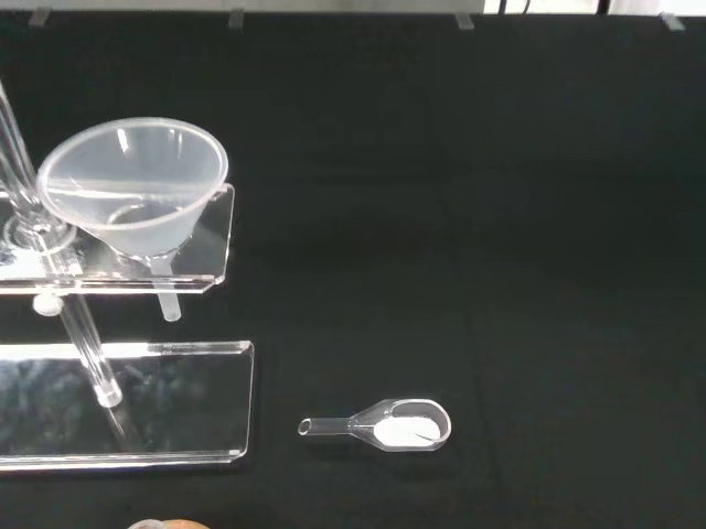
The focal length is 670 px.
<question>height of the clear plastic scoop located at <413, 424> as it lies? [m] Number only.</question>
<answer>0.020</answer>
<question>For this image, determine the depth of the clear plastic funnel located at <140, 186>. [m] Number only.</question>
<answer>0.360</answer>
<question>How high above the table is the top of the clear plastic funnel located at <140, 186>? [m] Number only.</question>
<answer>0.215</answer>
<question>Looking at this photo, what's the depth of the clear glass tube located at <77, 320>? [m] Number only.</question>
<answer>0.413</answer>
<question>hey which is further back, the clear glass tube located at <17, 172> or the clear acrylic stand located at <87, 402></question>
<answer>clear acrylic stand</answer>
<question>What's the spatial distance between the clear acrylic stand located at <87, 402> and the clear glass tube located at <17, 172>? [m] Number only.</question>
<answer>0.214</answer>
